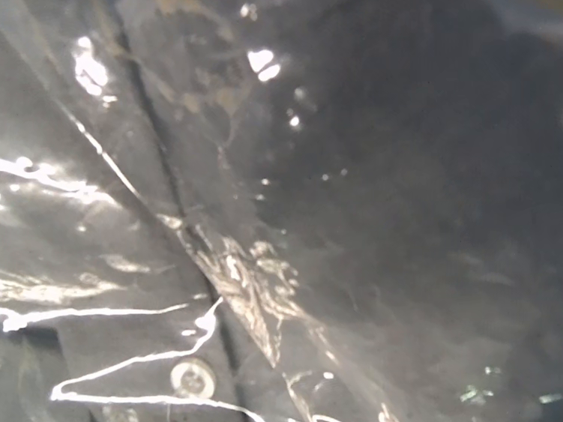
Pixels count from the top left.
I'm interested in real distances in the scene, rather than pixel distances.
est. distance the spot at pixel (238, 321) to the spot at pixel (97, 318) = 4.2 cm.
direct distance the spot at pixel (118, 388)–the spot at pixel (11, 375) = 3.9 cm.
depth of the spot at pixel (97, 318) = 14.0 cm.
